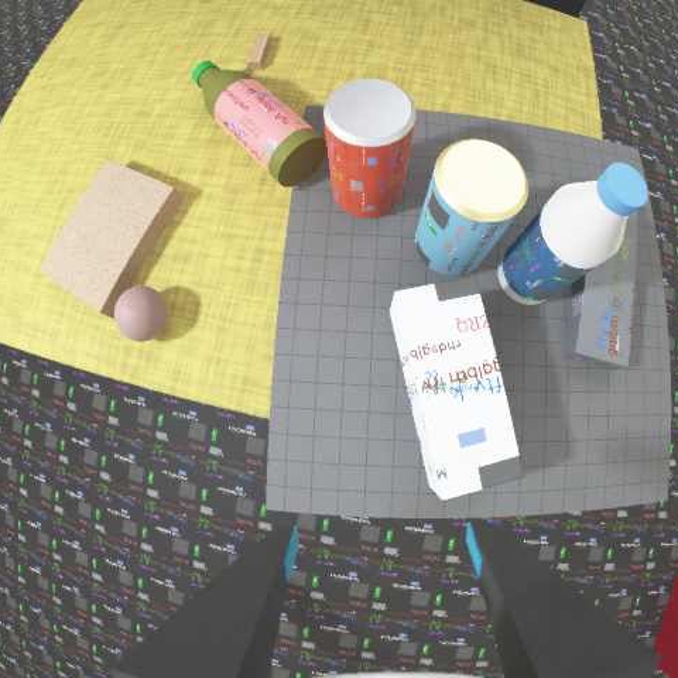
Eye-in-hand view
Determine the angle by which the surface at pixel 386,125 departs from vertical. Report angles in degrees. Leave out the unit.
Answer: 90
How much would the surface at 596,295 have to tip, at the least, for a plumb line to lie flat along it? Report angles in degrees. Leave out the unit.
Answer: 90
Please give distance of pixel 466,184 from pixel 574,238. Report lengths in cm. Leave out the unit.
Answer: 7.8
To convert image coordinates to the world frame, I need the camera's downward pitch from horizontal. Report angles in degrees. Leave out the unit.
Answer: 80
